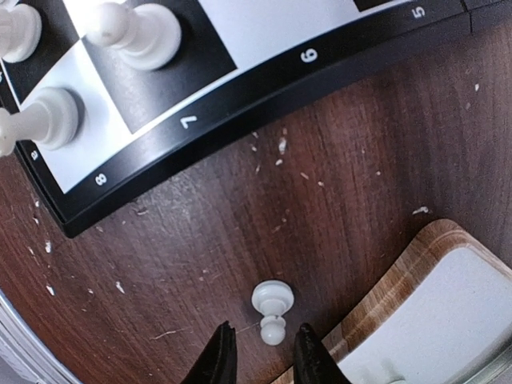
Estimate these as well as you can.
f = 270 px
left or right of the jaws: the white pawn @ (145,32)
left
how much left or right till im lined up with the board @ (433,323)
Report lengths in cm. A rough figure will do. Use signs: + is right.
+9
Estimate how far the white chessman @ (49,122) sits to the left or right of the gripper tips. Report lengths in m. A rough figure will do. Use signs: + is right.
-0.06
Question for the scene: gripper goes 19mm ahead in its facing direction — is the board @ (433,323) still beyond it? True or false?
false
